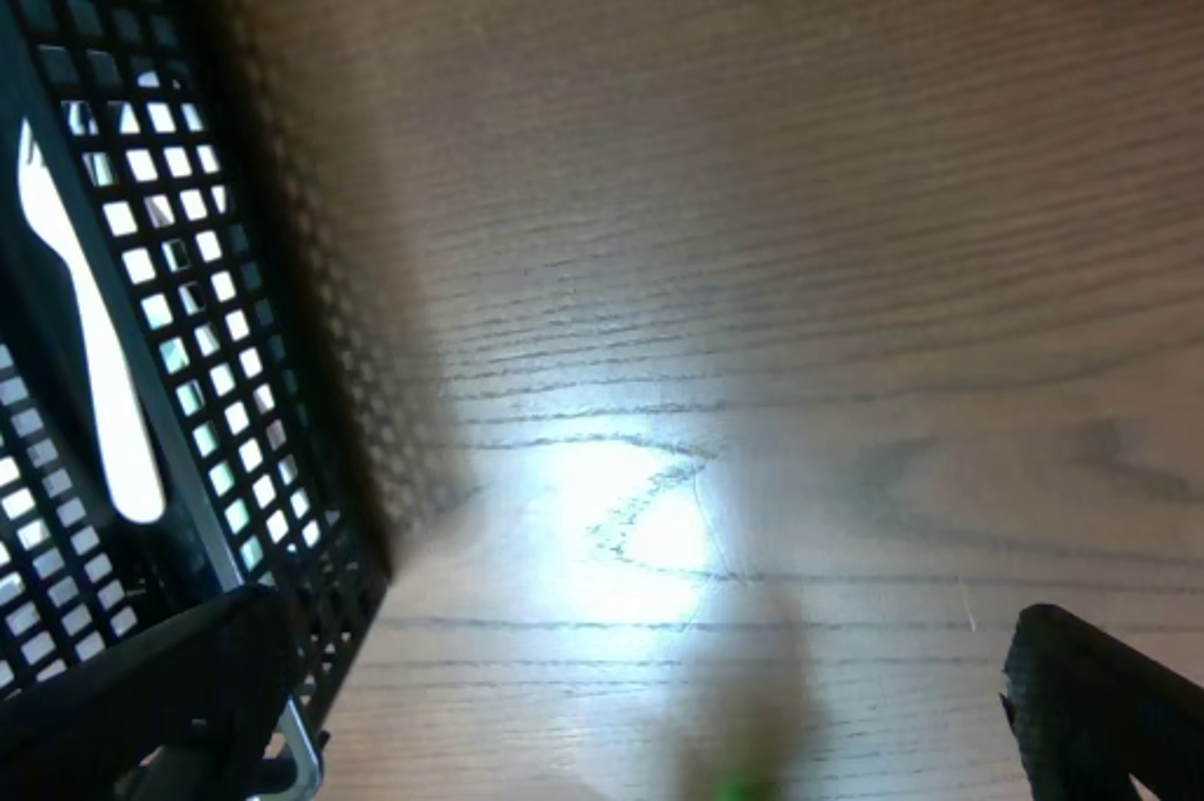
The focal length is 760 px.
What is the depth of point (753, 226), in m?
0.239
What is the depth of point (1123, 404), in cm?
24.3
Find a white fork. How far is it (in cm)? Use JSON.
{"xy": [127, 460], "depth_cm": 28.6}
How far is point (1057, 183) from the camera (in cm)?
22.3
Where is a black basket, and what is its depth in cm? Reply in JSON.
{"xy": [50, 43], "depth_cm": 17.5}
